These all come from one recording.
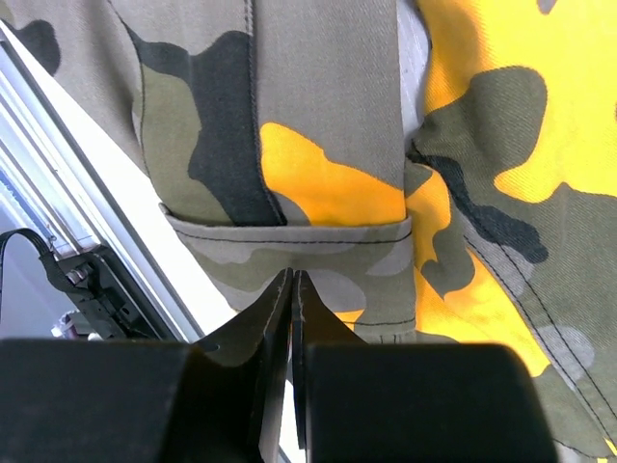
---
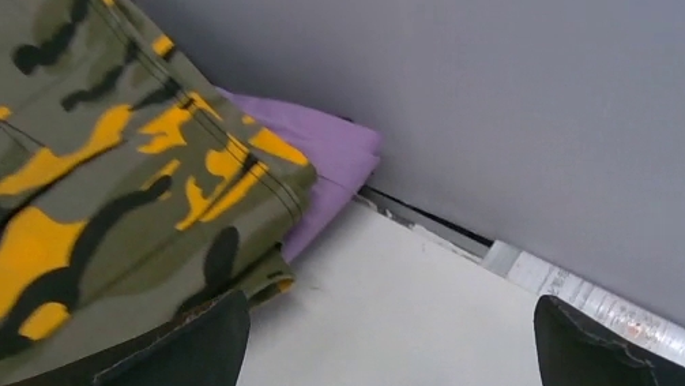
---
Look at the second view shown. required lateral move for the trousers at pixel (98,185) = Left.
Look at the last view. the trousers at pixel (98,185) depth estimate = 33.8 cm.
